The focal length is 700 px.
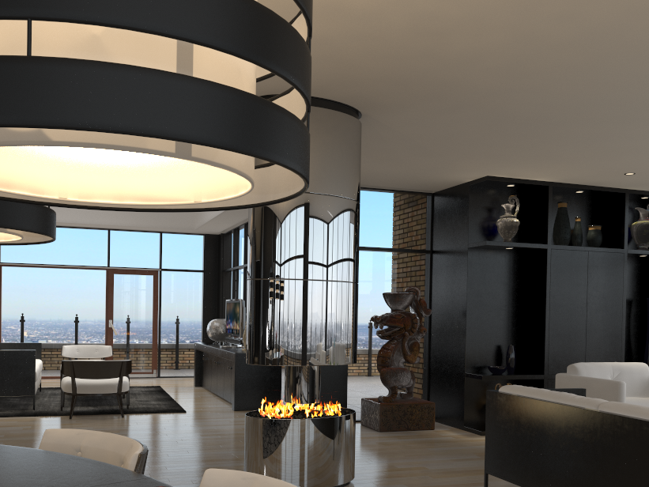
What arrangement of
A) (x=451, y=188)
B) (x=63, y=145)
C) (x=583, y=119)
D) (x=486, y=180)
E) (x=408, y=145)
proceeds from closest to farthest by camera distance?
(x=63, y=145), (x=583, y=119), (x=408, y=145), (x=486, y=180), (x=451, y=188)

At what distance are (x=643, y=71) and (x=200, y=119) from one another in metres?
4.27

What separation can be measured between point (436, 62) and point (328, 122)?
98 cm

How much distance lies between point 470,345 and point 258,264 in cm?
365

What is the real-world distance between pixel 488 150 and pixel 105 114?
6.01 metres

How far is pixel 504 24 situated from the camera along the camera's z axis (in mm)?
3718

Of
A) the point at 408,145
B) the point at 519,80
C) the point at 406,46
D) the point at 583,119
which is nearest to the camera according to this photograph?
the point at 406,46

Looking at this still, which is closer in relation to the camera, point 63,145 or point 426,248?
point 63,145

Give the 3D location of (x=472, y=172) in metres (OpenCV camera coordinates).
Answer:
(1.52, -0.72, 7.35)

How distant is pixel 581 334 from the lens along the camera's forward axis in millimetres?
7750

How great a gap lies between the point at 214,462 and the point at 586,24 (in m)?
4.14

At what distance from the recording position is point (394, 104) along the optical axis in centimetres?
508

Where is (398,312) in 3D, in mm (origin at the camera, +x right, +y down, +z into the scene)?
(822, 765, 7700)

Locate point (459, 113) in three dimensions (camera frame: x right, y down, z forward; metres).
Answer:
(0.99, -0.94, 5.27)

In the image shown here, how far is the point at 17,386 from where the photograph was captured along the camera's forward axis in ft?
26.9

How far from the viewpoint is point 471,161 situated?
6.84 m

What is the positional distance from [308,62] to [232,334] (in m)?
9.56

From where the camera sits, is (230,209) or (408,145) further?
(408,145)

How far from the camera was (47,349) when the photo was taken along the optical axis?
13907mm

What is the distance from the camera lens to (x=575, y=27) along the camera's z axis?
374 centimetres

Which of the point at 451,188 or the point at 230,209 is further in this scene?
the point at 451,188

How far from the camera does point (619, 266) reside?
8000 mm

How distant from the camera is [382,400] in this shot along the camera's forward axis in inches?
292
